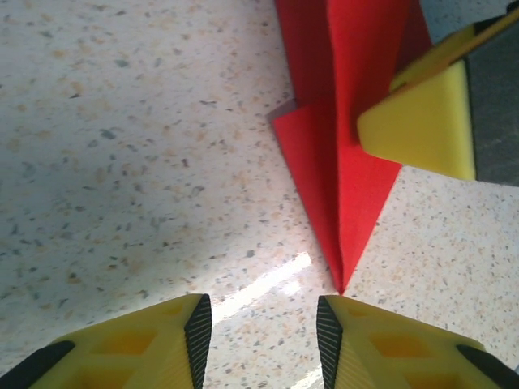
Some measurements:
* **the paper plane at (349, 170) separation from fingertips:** 2.8 inches
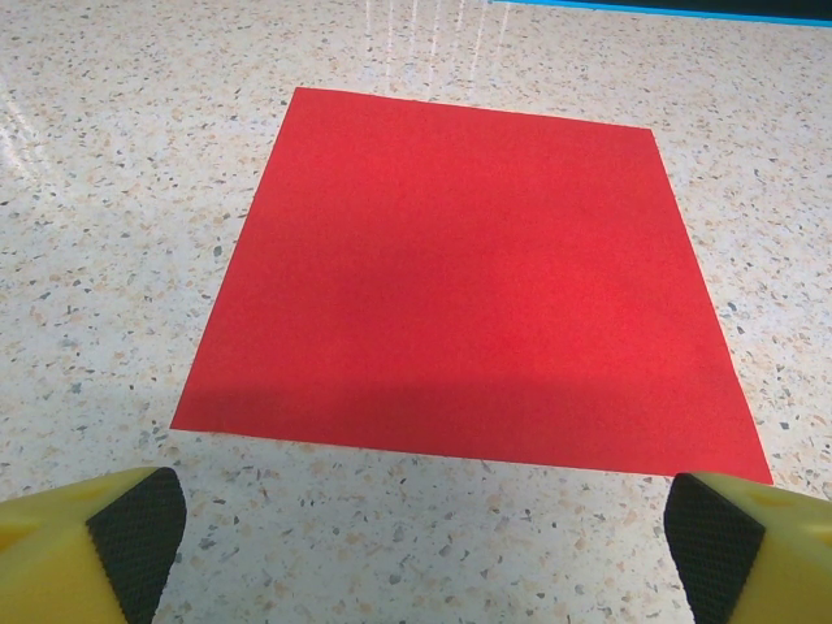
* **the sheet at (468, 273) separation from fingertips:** 5.0 inches
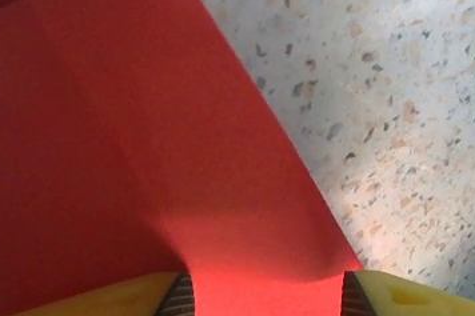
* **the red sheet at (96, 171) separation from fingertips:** 1.6 inches
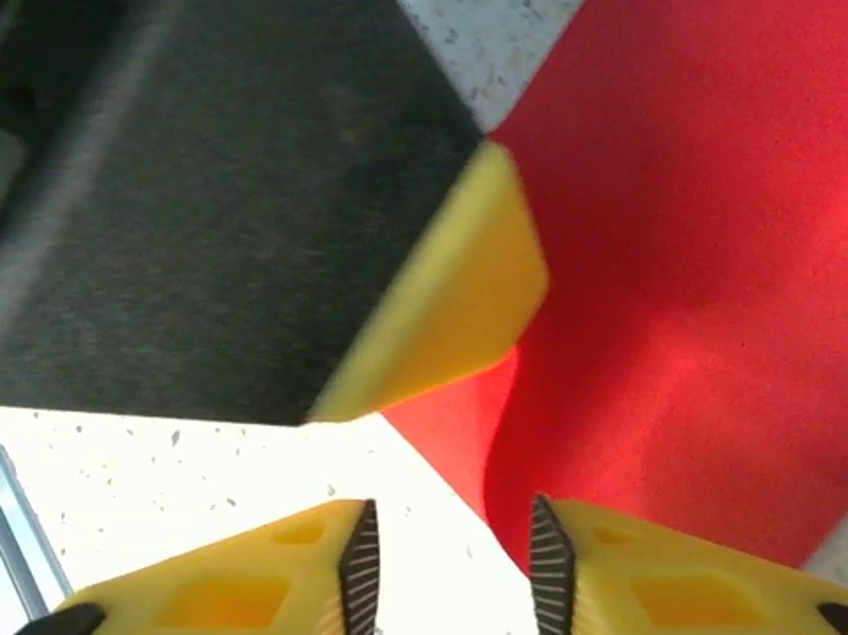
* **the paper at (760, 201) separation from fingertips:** 3.1 inches
